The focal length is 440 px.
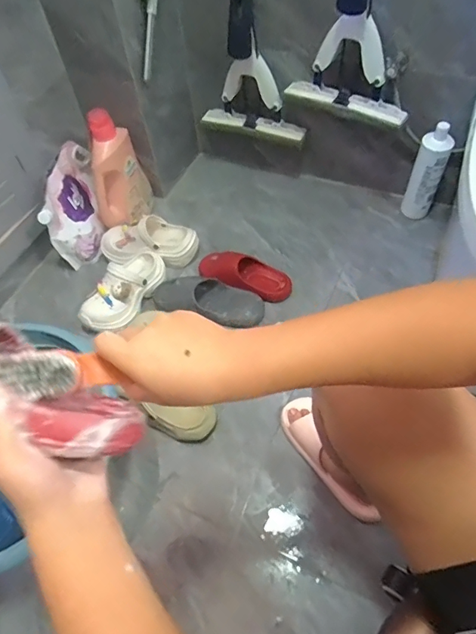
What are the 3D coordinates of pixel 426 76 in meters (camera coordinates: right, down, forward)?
(0.446, -0.570, 1.043)

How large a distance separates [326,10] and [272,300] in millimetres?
675

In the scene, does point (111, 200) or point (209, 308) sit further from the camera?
point (111, 200)

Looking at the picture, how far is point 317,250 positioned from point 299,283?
0.15 m

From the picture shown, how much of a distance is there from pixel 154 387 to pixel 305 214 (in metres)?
1.02

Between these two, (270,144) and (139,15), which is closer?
(139,15)

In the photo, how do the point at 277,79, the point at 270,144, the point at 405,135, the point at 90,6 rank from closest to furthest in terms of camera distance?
the point at 90,6 < the point at 405,135 < the point at 277,79 < the point at 270,144

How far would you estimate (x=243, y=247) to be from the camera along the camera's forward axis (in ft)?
3.89

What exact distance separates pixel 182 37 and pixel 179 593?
1.28 m

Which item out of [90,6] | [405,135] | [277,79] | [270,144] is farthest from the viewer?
[270,144]

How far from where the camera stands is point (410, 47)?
1.00 meters

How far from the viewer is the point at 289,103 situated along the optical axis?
120.5 cm

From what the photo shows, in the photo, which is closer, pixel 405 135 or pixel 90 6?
pixel 90 6

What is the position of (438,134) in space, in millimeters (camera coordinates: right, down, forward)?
(496, -451, 1088)

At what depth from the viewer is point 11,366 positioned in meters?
0.33

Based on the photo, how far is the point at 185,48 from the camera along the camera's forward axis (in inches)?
48.35

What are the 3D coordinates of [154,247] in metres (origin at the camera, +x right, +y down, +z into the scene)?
(-0.216, -0.180, 1.143)

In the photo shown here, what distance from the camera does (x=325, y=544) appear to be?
808 millimetres

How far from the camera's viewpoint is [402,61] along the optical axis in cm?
103.5

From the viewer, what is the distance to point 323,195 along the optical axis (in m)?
1.32

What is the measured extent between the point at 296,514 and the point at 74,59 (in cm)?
116.6

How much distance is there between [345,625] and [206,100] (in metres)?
1.35

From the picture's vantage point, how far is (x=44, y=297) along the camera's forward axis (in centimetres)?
113.3
